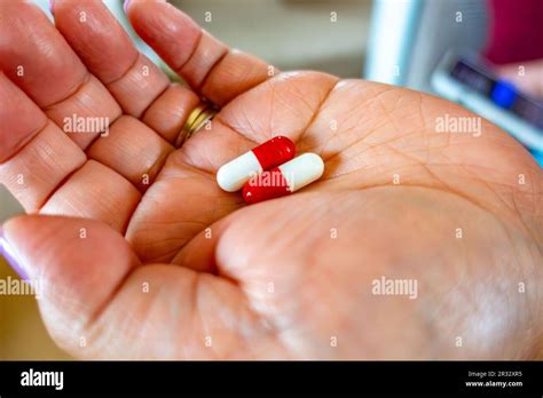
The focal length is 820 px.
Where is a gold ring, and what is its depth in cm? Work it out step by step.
Location: (195, 122)
Edges: (175, 146), (211, 105)
Apparent span = √((211 − 175)² + (146 − 105)²) = 55 px
True span ≈ 1.4 cm
Distance from the camera = focal length × true span ÷ apparent span = 820 × 1.4 ÷ 55 = 20.9 cm
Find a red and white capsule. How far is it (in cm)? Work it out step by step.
Location: (284, 178)
Edges: (243, 197), (323, 162)
Apparent span = √((323 − 243)² + (197 − 162)²) = 87 px
True span ≈ 2.1 cm
Distance from the camera = focal length × true span ÷ apparent span = 820 × 2.1 ÷ 87 = 19.8 cm
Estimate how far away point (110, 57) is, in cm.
20.6
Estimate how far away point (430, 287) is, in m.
0.173
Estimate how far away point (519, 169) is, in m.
0.195
